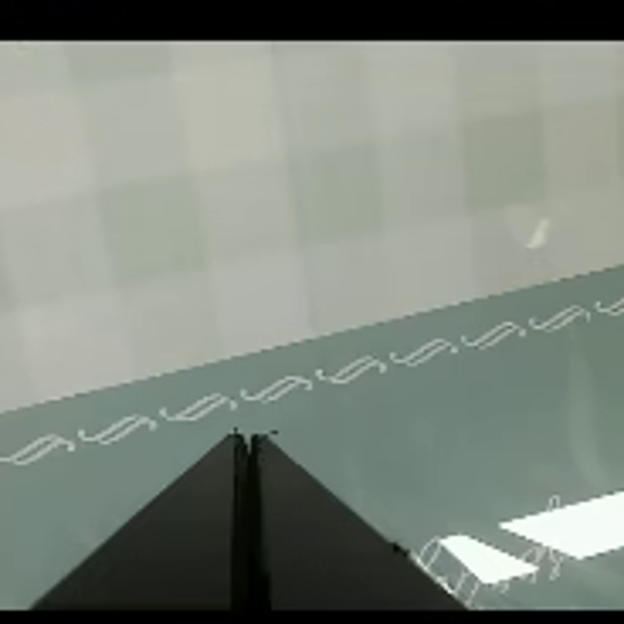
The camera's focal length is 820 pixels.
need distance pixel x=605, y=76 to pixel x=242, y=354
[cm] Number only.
20.0

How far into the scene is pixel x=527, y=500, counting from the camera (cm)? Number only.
39.9

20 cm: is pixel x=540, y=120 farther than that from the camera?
Yes

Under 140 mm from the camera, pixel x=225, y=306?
No

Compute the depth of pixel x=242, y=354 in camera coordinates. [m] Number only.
0.343

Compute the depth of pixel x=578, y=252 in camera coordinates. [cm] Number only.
38.3

